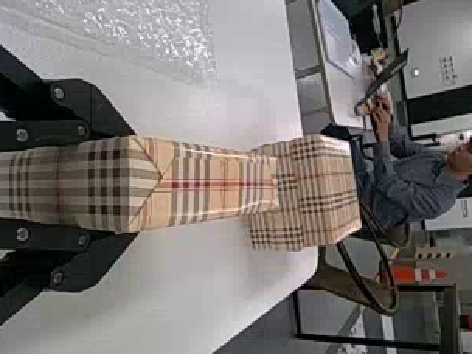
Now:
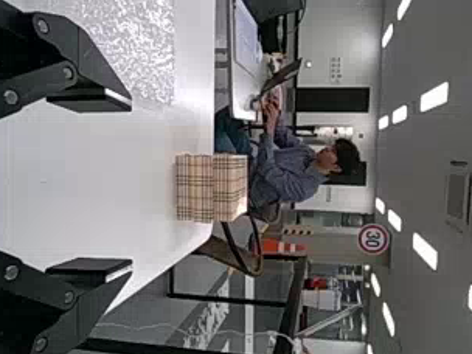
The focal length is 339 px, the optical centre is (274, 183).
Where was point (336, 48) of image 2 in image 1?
[445, 47]
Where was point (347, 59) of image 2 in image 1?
[460, 56]
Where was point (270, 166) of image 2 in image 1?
[392, 180]
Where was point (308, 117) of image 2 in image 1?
[425, 127]
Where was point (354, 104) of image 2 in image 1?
out of view
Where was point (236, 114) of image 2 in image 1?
[338, 120]
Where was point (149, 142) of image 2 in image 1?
[183, 128]
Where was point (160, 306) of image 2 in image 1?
[289, 348]
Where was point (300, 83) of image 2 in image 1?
[409, 93]
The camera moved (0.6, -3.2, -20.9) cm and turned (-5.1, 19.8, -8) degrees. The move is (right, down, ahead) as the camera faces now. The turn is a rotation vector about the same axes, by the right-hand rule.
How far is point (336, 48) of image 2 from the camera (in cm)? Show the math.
Match in image 1: (445, 47)
Lens distortion: small
Without the rotation = (445, 47) rotated by (5.1, -19.8, 8) degrees = (336, 44)
Disparity in y = 44 - 48 = -4 px, too small to triangulate
Depth by eye ~ 823.7 cm
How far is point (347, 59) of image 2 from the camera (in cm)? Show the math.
Match in image 1: (460, 56)
Lens distortion: small
Without the rotation = (460, 56) rotated by (5.1, -19.8, 8) degrees = (347, 56)
Disparity in y = 56 - 59 = -3 px, too small to triangulate
Depth by eye ~ 825.2 cm
